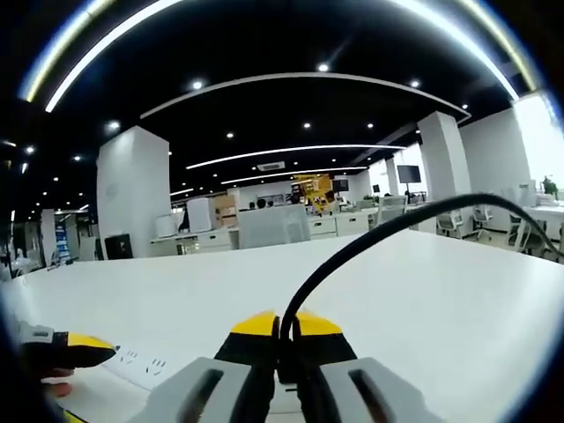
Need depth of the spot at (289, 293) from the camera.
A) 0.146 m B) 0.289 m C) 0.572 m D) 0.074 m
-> B)
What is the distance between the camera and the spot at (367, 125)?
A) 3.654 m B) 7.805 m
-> A)
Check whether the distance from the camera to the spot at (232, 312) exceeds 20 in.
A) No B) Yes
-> A)
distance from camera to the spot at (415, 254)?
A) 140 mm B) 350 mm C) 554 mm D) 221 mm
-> B)
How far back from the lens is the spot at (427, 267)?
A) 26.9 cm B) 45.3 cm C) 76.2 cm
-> A)
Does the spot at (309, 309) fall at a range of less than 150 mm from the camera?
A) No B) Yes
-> A)
